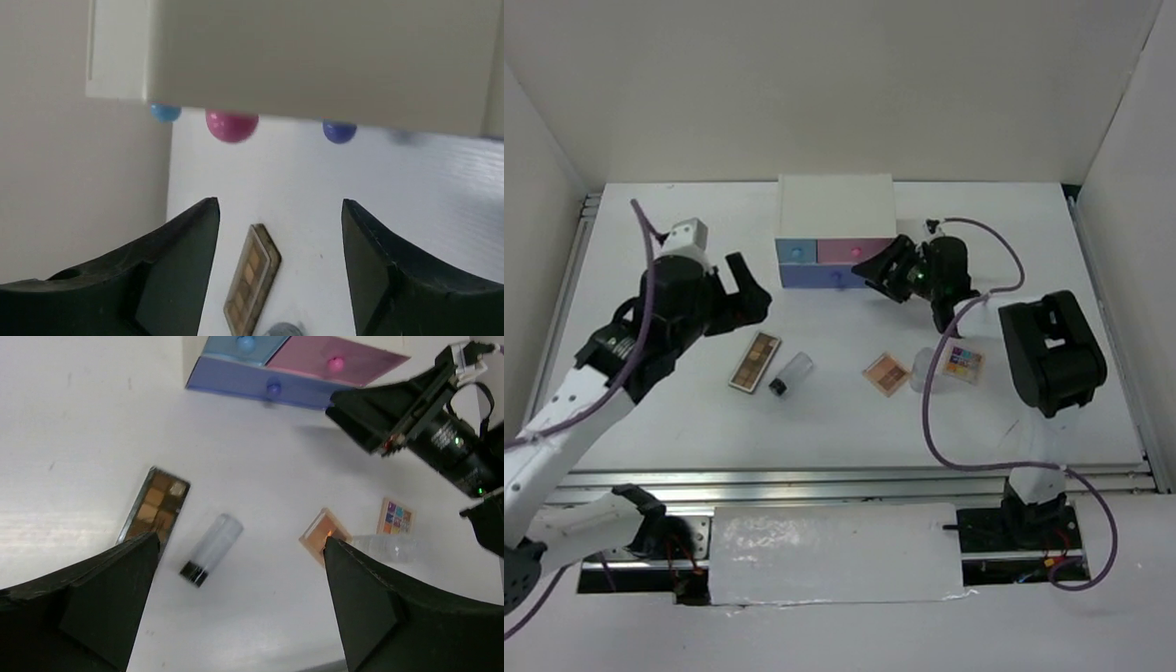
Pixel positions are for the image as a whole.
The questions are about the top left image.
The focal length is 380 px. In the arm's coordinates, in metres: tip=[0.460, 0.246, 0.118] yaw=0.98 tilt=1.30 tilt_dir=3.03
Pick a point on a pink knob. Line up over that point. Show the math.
Pink knob: pixel (231, 124)
Where the gripper would land: (440, 210)
Error right in the image: about 0.010 m (measured in the arm's xy plane; from this camera angle, the point appears left of the landing spot)
Error up in the image: about 0.028 m
Image right, in the arm's axes = (cos(yaw), sin(yaw)) = (cos(0.98), sin(0.98)) = (0.557, 0.830)
Image up, in the arm's axes = (-sin(yaw), cos(yaw)) = (-0.830, 0.557)
Move = error right * image right + error up * image up = 0.010 * (0.557, 0.830) + 0.028 * (-0.830, 0.557) = (-0.018, 0.024) m
Goal = tip + move = (0.460, 0.246) + (-0.018, 0.024) = (0.442, 0.270) m
Distance to move = sqrt((-0.018)^2 + 0.024^2) = 0.030 m
Lined up before moving (within 0.02 m)? 0.030 >= 0.02, so no
